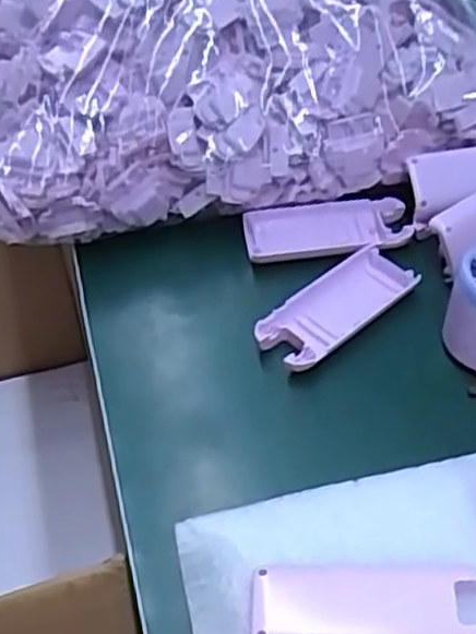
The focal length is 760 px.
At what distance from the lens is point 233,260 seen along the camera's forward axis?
49.3 cm

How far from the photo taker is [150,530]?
0.363 meters

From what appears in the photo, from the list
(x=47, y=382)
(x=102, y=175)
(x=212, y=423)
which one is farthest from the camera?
(x=47, y=382)

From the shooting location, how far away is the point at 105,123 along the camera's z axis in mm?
469

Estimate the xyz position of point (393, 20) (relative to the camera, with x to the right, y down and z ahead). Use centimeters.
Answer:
(9.9, -18.5, 49.4)

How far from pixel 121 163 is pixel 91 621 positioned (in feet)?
0.906

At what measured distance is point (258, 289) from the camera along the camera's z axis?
0.472m

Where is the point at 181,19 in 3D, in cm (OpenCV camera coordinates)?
(-3.2, -17.4, 47.6)

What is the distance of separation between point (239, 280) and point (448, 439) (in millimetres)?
168

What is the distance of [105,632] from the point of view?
0.456 m

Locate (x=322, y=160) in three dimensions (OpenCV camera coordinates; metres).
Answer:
(0.054, -0.097, 0.490)

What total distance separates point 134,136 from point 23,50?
0.285 ft

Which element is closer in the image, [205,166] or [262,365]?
[262,365]

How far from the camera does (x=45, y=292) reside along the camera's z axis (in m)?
0.855

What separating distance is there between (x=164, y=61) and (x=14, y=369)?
543mm

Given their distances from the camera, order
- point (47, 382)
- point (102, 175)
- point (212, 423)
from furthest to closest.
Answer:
point (47, 382) > point (102, 175) > point (212, 423)

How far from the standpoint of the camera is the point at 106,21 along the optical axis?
19.07 inches

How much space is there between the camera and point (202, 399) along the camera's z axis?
424 mm

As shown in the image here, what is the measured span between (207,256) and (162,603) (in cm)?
23.3

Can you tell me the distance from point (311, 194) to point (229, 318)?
0.107 meters

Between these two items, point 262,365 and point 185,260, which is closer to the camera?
point 262,365

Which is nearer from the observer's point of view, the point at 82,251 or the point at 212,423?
the point at 212,423

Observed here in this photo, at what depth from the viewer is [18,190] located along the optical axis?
46.0 cm
